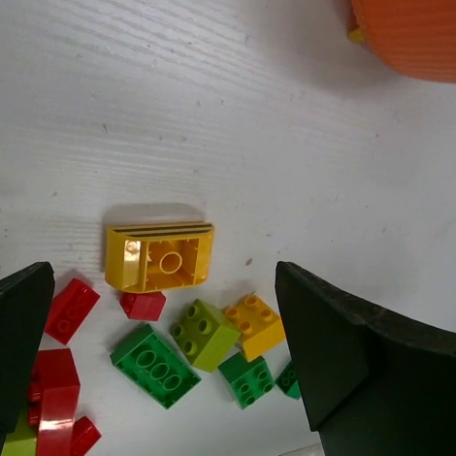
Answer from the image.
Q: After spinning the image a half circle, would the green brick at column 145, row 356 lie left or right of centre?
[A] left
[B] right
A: B
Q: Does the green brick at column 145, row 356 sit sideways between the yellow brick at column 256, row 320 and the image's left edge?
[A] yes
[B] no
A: A
